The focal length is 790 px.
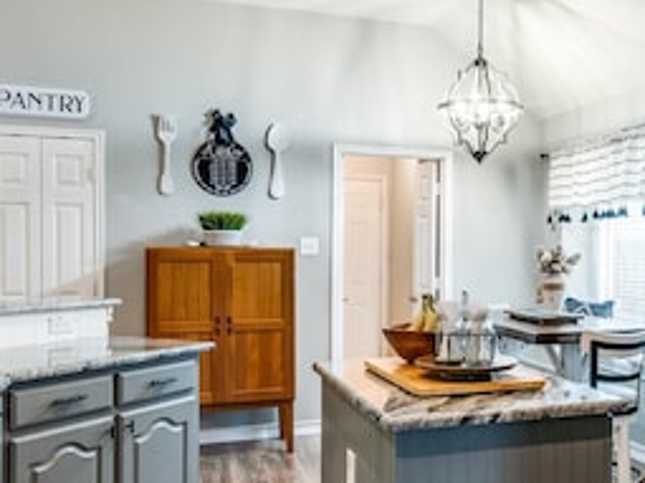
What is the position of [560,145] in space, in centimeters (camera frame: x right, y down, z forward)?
(179, -73, 575)

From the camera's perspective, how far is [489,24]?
526cm

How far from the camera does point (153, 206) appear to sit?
216 inches

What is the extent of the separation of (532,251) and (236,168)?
233cm

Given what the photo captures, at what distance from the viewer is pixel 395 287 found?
7327 millimetres

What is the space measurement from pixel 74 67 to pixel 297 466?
2864mm

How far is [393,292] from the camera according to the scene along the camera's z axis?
7323 mm

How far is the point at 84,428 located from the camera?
300cm

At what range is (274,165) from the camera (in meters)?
5.63

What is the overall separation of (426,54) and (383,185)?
5.79ft

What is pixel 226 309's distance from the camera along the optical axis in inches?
206

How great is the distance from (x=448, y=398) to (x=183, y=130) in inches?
152

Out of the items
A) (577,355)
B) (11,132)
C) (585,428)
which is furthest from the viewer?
(11,132)

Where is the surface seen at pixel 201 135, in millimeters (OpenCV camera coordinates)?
(-761, -707, 5565)

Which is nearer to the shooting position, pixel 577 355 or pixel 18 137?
pixel 577 355

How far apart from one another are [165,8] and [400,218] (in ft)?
9.14

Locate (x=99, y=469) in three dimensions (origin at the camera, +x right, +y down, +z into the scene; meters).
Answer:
(-0.77, 0.82, 3.08)

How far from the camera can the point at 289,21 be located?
18.6 ft

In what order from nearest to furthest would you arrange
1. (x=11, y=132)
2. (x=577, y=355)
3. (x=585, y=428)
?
(x=585, y=428) → (x=577, y=355) → (x=11, y=132)

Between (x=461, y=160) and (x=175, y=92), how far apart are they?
2.06 meters

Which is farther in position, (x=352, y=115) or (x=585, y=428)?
(x=352, y=115)

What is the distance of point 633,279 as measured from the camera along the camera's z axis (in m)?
4.97
